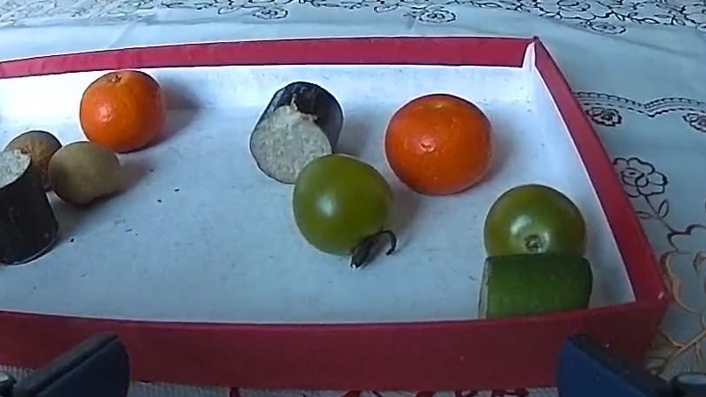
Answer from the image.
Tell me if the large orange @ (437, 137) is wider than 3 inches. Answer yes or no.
No
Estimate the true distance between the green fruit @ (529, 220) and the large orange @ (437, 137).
As the crow flies, the green fruit @ (529, 220) to the large orange @ (437, 137) is 2.3 inches.
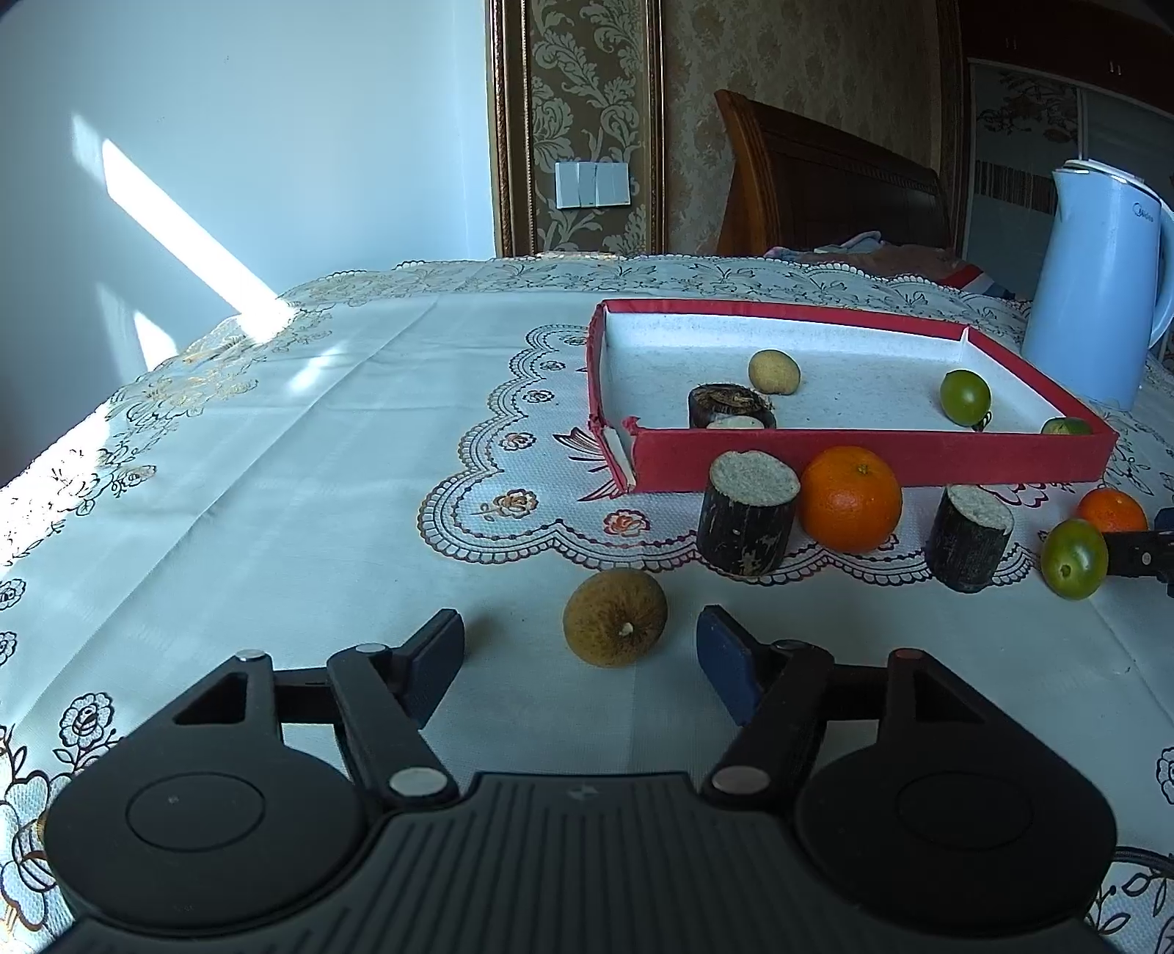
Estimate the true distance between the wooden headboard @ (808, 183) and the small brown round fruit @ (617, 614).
As the crow flies, the wooden headboard @ (808, 183) to the small brown round fruit @ (617, 614) is 59.3 inches.
